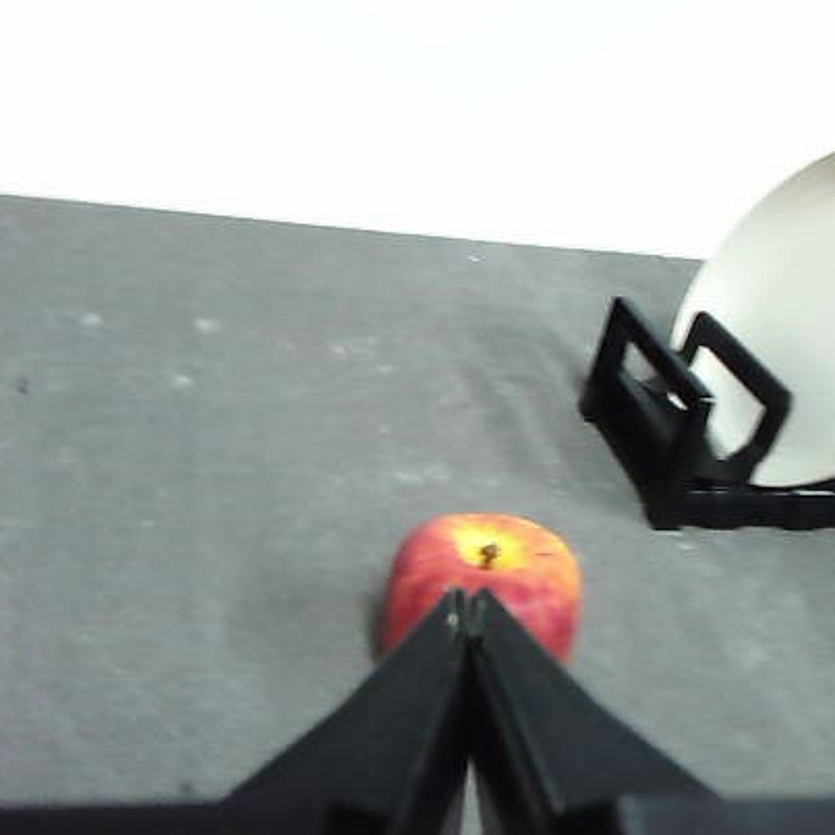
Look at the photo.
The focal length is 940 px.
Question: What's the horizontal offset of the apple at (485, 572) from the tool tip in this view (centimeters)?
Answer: right 0.6 centimeters

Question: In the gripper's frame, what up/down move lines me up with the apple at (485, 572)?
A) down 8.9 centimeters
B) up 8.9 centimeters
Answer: A) down 8.9 centimeters

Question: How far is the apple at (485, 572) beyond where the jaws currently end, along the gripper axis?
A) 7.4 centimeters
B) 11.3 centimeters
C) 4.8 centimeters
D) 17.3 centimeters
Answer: D) 17.3 centimeters

